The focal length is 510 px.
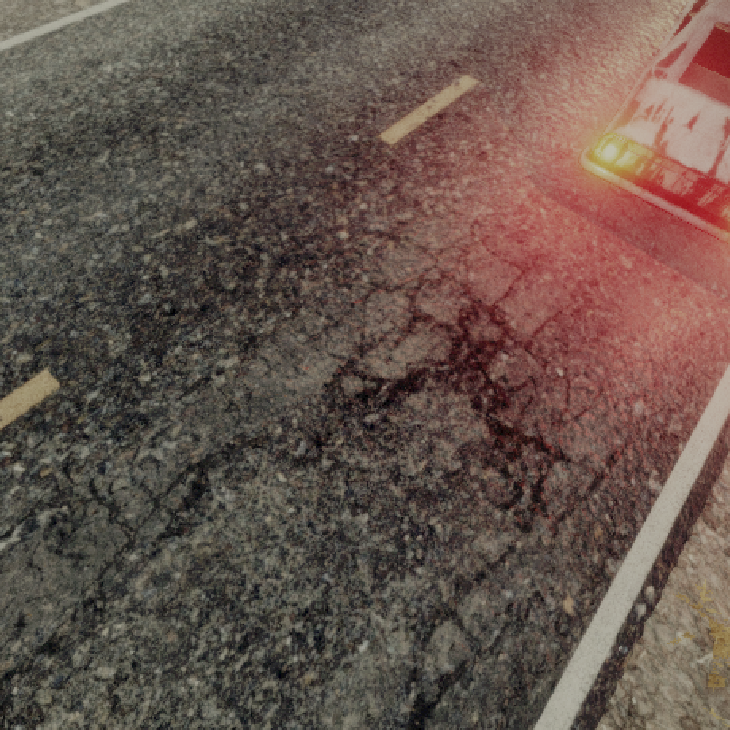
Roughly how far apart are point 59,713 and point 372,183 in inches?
165

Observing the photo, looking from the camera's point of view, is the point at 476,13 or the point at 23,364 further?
the point at 476,13

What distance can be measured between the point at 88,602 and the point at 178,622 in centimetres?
51

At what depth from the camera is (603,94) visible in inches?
218

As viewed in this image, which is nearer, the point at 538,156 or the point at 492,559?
the point at 492,559

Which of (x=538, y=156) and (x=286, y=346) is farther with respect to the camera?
(x=538, y=156)

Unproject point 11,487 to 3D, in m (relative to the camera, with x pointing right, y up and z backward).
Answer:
(-2.12, -0.73, -3.06)

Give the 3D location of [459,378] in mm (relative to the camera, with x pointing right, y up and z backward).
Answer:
(696, -85, -3811)

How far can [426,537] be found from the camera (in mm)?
3326

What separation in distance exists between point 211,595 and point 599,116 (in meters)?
5.75

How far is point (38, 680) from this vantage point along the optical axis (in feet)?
8.92

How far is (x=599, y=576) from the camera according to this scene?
3.43m

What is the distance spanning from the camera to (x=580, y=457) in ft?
12.2

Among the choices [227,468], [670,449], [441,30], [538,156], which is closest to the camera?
[227,468]

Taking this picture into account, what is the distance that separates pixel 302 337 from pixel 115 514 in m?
1.65

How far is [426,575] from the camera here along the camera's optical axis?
10.6 ft

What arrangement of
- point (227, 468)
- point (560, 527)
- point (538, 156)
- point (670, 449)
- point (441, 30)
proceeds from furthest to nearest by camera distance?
point (441, 30) > point (538, 156) > point (670, 449) > point (560, 527) > point (227, 468)

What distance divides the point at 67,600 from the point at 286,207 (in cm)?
314

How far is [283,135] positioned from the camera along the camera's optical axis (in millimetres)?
4618

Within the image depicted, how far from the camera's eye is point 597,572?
3.44 meters

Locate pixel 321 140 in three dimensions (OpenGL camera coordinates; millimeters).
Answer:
(-416, 2140, -4647)

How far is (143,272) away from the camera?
379cm

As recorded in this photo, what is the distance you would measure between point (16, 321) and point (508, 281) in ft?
12.3
